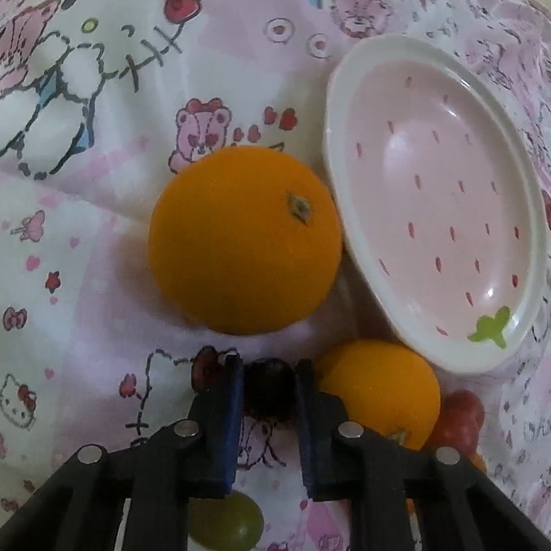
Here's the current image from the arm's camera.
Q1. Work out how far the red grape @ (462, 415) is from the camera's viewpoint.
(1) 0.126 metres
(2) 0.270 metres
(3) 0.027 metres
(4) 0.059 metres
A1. 1

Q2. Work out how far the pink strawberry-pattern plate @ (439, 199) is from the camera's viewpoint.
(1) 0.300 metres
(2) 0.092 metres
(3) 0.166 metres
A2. 3

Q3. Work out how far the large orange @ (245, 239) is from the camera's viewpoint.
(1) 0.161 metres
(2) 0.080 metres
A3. 2

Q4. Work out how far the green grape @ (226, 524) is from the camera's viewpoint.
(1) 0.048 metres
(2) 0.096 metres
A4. 2

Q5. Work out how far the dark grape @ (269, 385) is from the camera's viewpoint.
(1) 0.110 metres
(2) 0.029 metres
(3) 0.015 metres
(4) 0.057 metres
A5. 1

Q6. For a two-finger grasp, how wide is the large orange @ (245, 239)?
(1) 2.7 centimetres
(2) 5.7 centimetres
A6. 2

